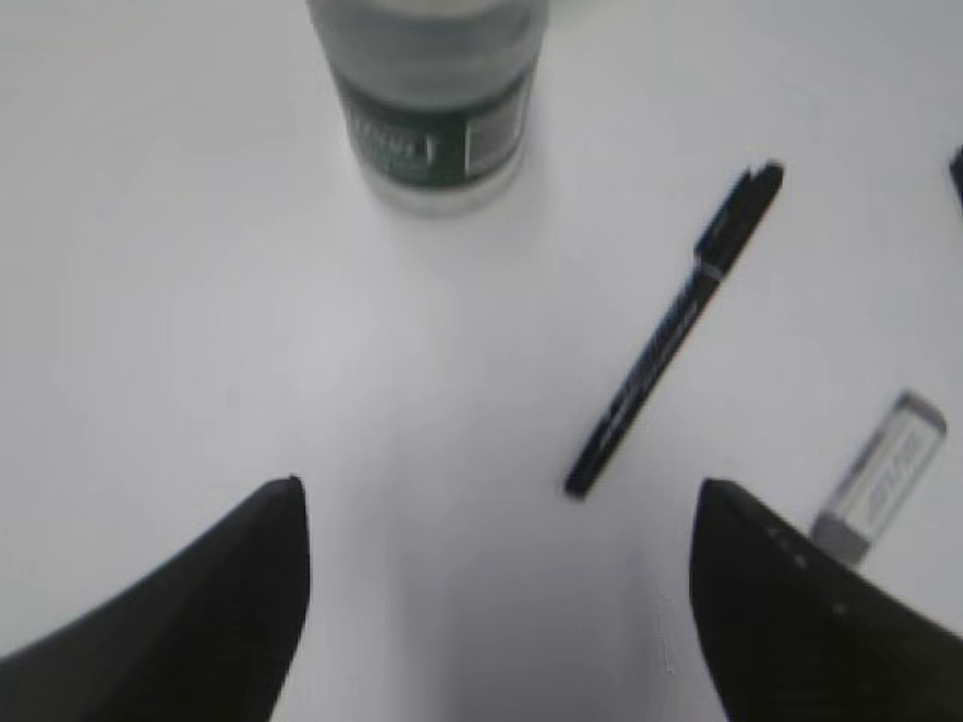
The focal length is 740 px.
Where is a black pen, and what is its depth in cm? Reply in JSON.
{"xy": [741, 214], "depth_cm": 25.1}
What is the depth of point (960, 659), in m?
0.072
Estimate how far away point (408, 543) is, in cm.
23.2
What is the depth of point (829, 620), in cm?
7.8
